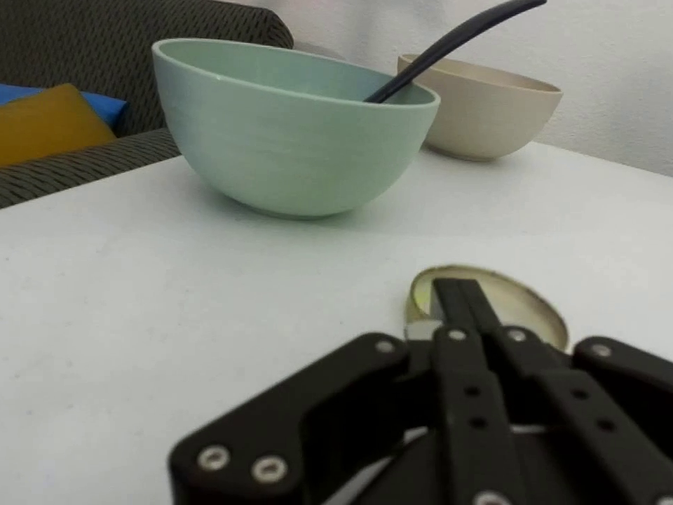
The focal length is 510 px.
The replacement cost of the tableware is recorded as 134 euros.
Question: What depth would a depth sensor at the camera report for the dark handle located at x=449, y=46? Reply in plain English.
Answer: Close to 297 millimetres.

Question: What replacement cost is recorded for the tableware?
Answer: 134 euros

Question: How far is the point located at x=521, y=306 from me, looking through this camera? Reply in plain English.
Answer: Around 215 millimetres.

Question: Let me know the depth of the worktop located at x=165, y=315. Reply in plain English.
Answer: Close to 187 millimetres.

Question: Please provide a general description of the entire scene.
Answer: A black gripper extends over a white tabletop, close to a small shallow cream-coloured item. Further back stand a pale green bowl with a dark-handled utensil in it and a beige bowl near a light wall. Dark patterned upholstered seating with mustard and blue fabric items is visible at the left.

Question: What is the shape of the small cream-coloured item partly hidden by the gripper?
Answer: The item is round and shallow.

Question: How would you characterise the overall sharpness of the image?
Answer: Somewhat soft and slightly blurred

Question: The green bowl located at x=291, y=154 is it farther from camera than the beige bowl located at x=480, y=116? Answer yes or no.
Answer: No.

